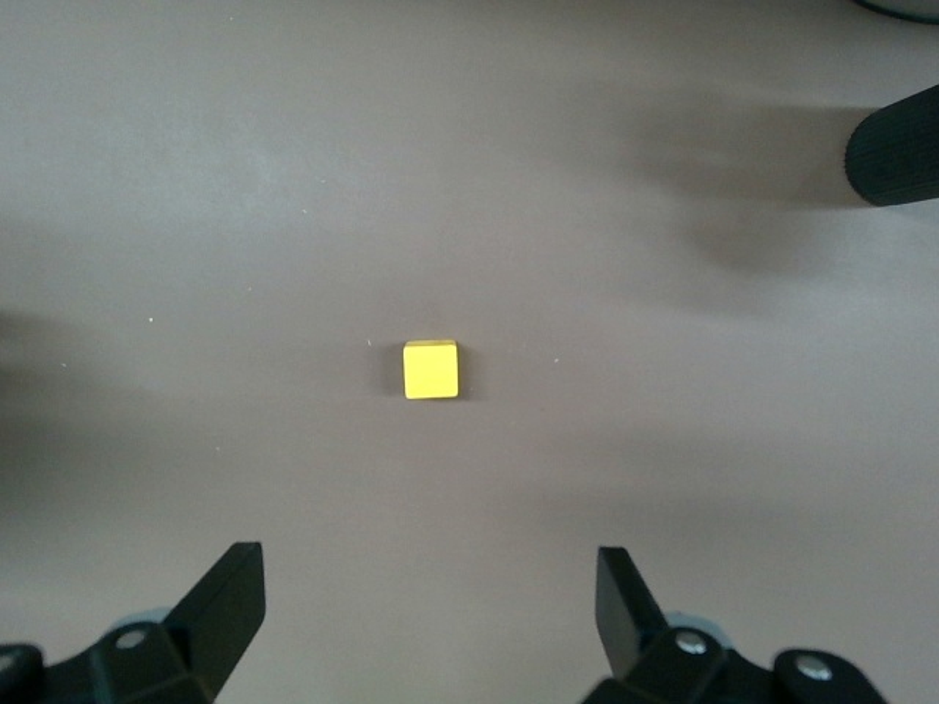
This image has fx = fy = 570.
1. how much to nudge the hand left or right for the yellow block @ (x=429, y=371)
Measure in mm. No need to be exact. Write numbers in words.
Left by twenty-seven millimetres
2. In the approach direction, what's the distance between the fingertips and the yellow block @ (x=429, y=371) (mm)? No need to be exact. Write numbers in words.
Three hundred seventy-one millimetres
